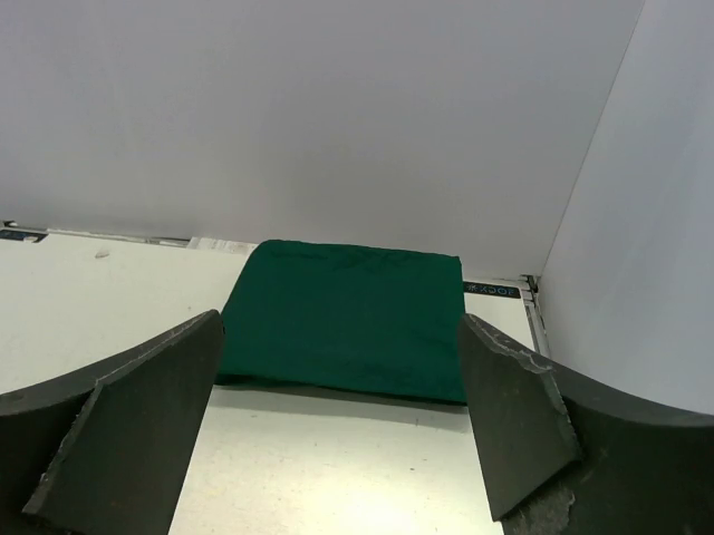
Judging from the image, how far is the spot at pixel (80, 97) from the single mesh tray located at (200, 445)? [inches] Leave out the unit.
can't see any single mesh tray

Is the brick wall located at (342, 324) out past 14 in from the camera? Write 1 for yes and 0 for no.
no brick wall visible

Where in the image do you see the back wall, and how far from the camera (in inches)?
(312, 113), 29.4 in

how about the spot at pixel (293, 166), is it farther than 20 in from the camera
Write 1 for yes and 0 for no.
1

